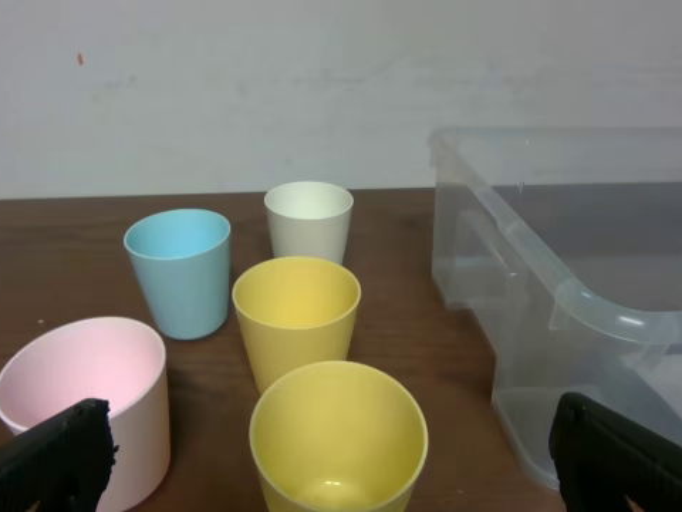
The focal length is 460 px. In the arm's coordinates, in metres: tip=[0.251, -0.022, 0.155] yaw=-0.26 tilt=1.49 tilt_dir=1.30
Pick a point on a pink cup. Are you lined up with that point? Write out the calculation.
Pink cup: at (97, 357)
Spot straight below the gripper: below the image
Error right in the image ≈ -0.121 m
Error up in the image ≈ 0.128 m
Image right, in the arm's axes = (cos(yaw), sin(yaw)) = (cos(-0.26), sin(-0.26)) = (0.966, -0.257)
Image up, in the arm's axes = (-sin(yaw), cos(yaw)) = (0.257, 0.966)
Move = error right × image right + error up × image up = -0.121 × (0.966, -0.257) + 0.128 × (0.257, 0.966) = (-0.084, 0.155) m
New position = tip + move = (0.251, -0.022) + (-0.084, 0.155) = (0.167, 0.133) m
Length of the move = √((-0.084)² + 0.155²) = 0.176 m
Lined up (within 0.02 m)? 0.176 ≥ 0.02, so no
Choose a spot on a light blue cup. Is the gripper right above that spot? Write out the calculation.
Light blue cup: at (175, 242)
Spot straight below the gripper: below the image
Error right in the image ≈ -0.111 m
Error up in the image ≈ 0.254 m
Image right, in the arm's axes = (cos(yaw), sin(yaw)) = (cos(-0.26), sin(-0.26)) = (0.966, -0.257)
Image up, in the arm's axes = (-sin(yaw), cos(yaw)) = (0.257, 0.966)
Move = error right × image right + error up × image up = -0.111 × (0.966, -0.257) + 0.254 × (0.257, 0.966) = (-0.042, 0.274) m
New position = tip + move = (0.251, -0.022) + (-0.042, 0.274) = (0.209, 0.252) m
Length of the move = √((-0.042)² + 0.274²) = 0.277 m
Lined up (within 0.02 m)? 0.277 ≥ 0.02, so no
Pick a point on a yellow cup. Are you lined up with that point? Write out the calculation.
Yellow cup: at (296, 293)
Spot straight below the gripper: below the image
Error right in the image ≈ -0.013 m
Error up in the image ≈ 0.195 m
Image right, in the arm's axes = (cos(yaw), sin(yaw)) = (cos(-0.26), sin(-0.26)) = (0.966, -0.257)
Image up, in the arm's axes = (-sin(yaw), cos(yaw)) = (0.257, 0.966)
Move = error right × image right + error up × image up = -0.013 × (0.966, -0.257) + 0.195 × (0.257, 0.966) = (0.038, 0.192) m
New position = tip + move = (0.251, -0.022) + (0.038, 0.192) = (0.289, 0.170) m
Length of the move = √(0.038² + 0.192²) = 0.196 m
Lined up (within 0.02 m)? 0.196 ≥ 0.02, so no
